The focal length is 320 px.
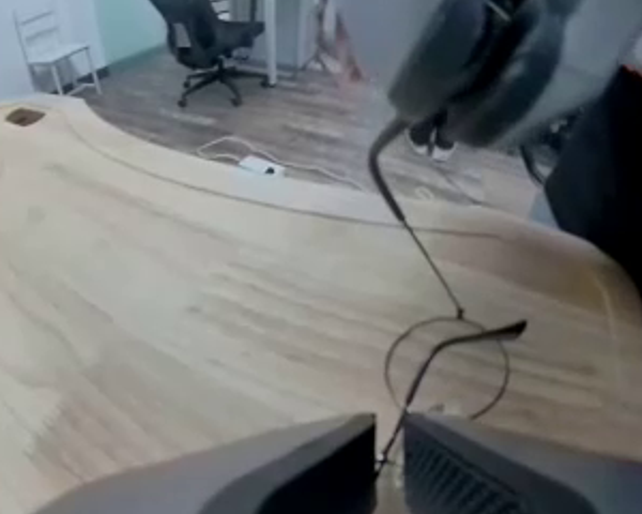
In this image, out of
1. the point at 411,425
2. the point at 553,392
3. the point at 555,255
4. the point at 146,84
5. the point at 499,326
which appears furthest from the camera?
the point at 146,84

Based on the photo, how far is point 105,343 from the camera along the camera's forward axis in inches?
5.81

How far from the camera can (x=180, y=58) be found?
5.995 feet

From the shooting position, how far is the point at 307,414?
0.127 meters

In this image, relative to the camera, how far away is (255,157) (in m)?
1.654

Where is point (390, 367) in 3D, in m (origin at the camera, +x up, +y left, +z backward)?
(-0.050, -0.031, -0.139)

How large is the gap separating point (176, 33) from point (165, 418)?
2298 mm

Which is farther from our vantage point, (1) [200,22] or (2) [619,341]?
(1) [200,22]

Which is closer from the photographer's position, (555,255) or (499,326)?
(499,326)

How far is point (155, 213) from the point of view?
0.210 metres

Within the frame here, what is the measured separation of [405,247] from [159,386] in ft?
0.487

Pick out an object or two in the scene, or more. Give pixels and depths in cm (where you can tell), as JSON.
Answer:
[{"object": "wooden table", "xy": [18, 300]}, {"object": "office chair", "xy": [197, 13], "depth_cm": 156.5}, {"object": "glasses", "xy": [448, 365]}]

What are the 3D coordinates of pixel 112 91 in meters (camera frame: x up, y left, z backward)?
(1.357, 1.788, -2.378)

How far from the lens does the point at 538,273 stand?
17.3 cm

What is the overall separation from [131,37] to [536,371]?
3.785 m

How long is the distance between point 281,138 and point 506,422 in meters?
1.846

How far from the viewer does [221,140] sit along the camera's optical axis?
69.81 inches

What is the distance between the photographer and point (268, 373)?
5.49 inches
